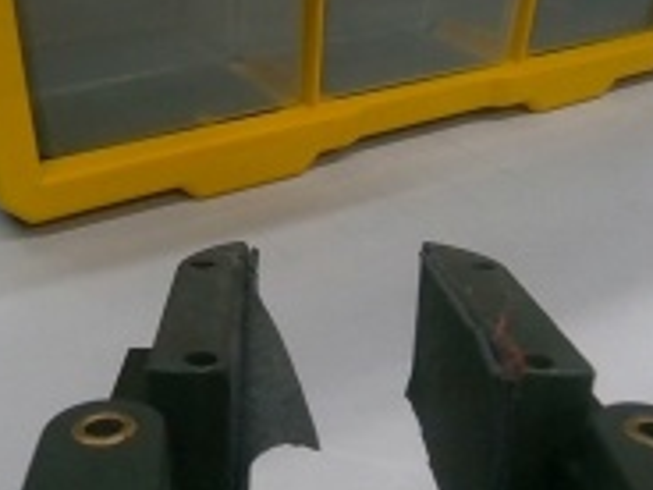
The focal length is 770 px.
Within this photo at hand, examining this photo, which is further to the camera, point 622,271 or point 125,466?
point 622,271

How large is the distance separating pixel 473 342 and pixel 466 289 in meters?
0.012

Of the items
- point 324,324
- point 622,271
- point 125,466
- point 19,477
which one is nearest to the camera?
point 125,466

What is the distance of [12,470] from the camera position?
183 mm

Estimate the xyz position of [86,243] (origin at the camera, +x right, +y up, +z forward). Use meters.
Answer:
(-0.088, 0.001, 0.276)

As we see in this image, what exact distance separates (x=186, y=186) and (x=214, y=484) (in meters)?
0.234

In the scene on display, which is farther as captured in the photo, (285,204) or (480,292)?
(285,204)

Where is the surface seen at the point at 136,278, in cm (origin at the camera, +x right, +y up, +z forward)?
(-6.5, -1.2, 25.8)

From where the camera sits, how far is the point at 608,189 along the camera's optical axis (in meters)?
0.338

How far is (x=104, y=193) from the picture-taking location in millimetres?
282

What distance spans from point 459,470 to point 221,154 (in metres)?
0.229

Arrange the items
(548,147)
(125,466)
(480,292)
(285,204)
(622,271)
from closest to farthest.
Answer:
(125,466) < (480,292) < (622,271) < (285,204) < (548,147)

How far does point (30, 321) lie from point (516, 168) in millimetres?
219

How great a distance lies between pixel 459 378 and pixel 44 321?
0.178 metres

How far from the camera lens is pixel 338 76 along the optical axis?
1.105 ft

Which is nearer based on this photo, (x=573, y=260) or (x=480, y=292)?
(x=480, y=292)

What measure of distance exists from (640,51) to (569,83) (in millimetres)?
53

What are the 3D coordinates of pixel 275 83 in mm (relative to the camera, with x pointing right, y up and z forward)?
(-22, 66, 319)

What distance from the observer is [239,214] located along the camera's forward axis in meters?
0.300

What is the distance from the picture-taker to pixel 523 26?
38.4 centimetres

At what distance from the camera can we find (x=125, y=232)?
11.17 inches

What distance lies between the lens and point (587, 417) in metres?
0.077

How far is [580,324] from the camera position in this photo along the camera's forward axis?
0.253 metres
